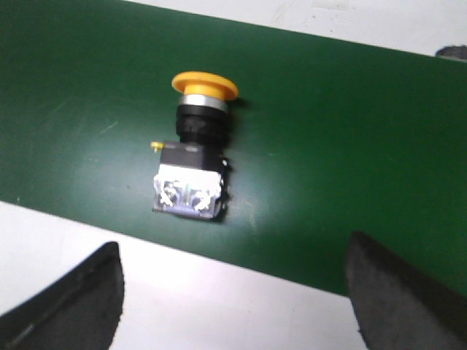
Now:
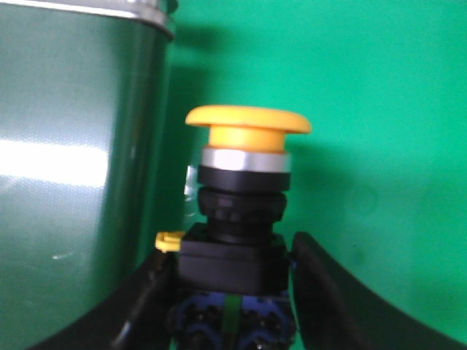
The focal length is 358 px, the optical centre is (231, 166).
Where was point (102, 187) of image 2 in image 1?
out of view
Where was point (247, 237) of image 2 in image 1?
moved
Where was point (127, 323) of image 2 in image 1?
on the gripper
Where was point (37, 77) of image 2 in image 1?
out of view
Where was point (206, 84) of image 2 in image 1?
out of view
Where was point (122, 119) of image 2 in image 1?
out of view
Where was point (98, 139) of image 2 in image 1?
out of view
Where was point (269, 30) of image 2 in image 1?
out of view
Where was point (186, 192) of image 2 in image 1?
out of view
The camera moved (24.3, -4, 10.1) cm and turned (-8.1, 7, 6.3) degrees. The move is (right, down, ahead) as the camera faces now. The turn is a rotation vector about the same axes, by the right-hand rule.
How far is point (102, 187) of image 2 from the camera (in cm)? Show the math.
Same point in image 1: out of view, so can't triangulate
Estimated depth ~ 12.0 cm
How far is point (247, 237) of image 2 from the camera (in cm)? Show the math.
Same point in image 1: it moved, so can't triangulate
Estimated depth ~ 9.4 cm
